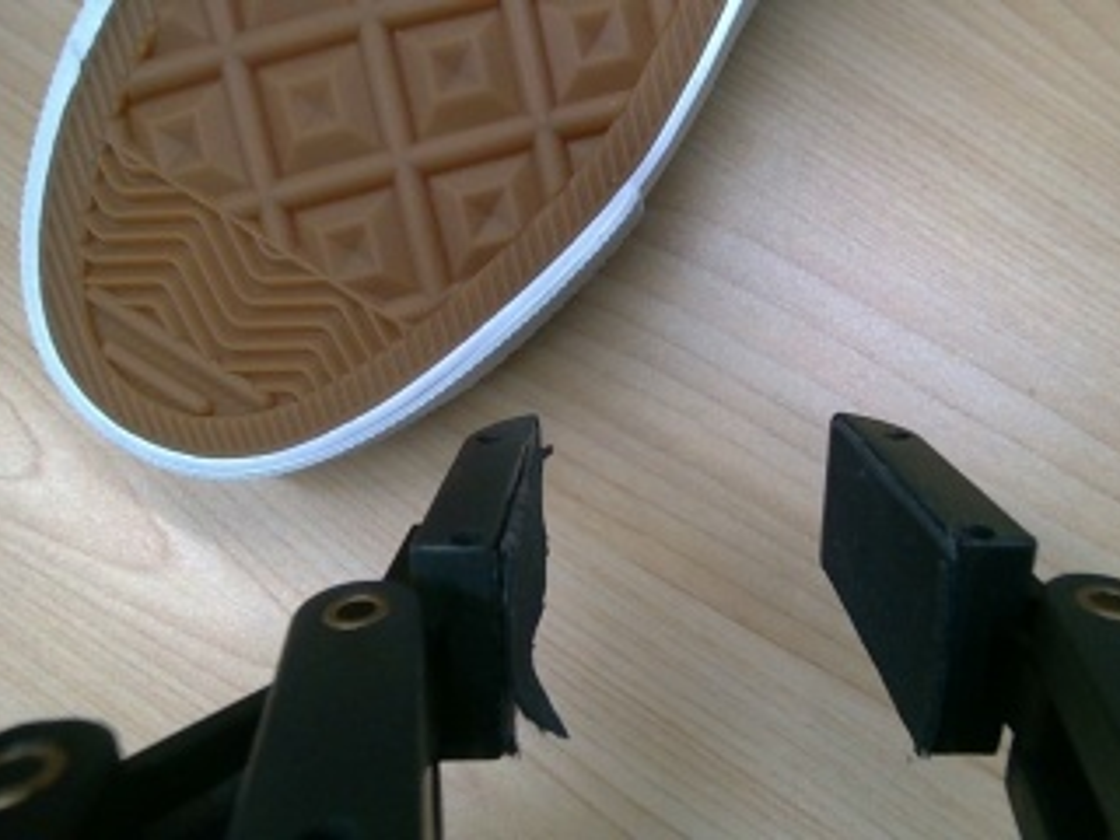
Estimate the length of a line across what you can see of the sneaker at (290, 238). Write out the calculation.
True size ≈ 10.2 cm
Endpoints: (22, 238), (617, 238)
Size in the image = 617 − 22 = 595 px
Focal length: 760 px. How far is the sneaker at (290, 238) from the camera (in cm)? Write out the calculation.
Depth = focal length × true size ÷ size in the image = 760 × 10.2 ÷ 595 = 13.0 cm
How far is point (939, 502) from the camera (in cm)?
7.8
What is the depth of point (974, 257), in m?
0.176
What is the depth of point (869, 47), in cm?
18.7
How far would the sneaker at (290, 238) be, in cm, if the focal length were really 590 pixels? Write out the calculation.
Depth = focal length × true size ÷ size in the image = 590 × 10.2 ÷ 595 = 10.1 cm
